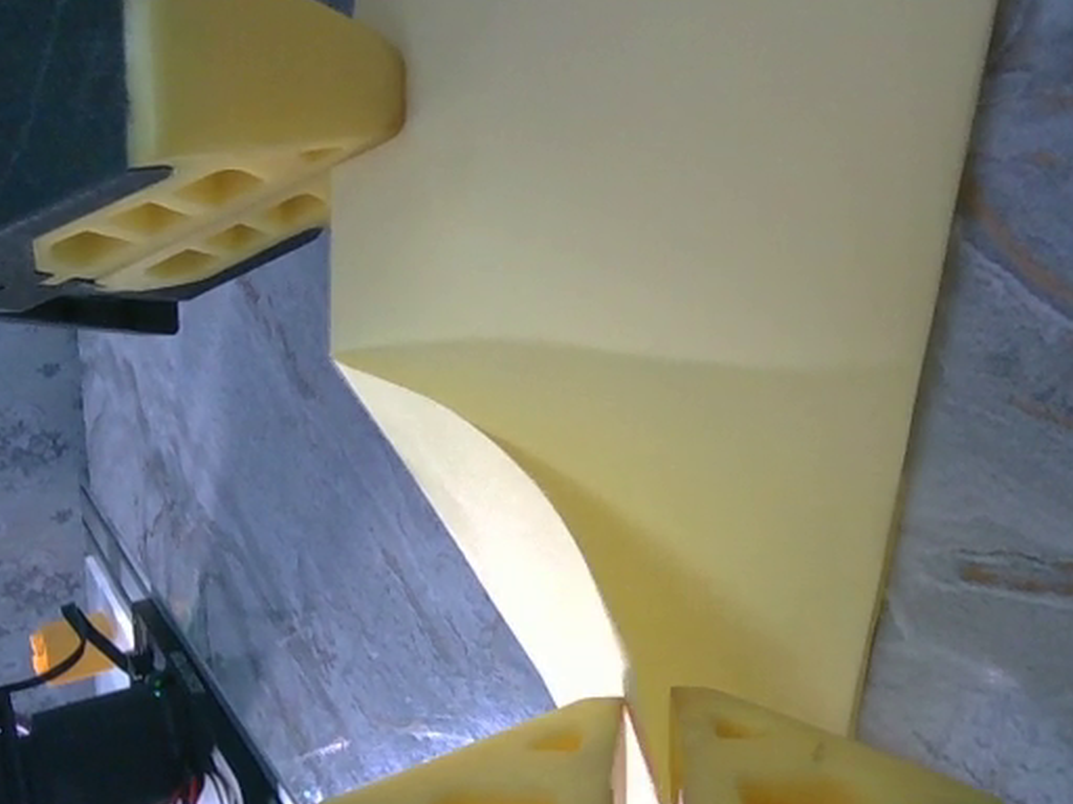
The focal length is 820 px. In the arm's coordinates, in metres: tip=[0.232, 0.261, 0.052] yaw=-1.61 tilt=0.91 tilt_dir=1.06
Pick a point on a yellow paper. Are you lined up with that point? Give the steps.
Yellow paper: at (644, 241)
Where the gripper would land if lowered vertically: (829, 656)
Offset right in the image ≈ -0.024 m
Offset up in the image ≈ 0.060 m
Image right, in the arm's axes = (cos(yaw), sin(yaw)) = (cos(-1.61), sin(-1.61)) = (-0.039, -0.999)
Image up, in the arm's axes = (-sin(yaw), cos(yaw)) = (0.999, -0.039)
Move = offset right × image right + offset up × image up = -0.024 × (-0.039, -0.999) + 0.060 × (0.999, -0.039) = (0.061, 0.022) m
Target = tip + move = (0.232, 0.261) + (0.061, 0.022) = (0.293, 0.283) m
Length of the move = √(0.061² + 0.022²) = 0.065 m
Lined up (within 0.02 m)? 0.065 ≥ 0.02, so no
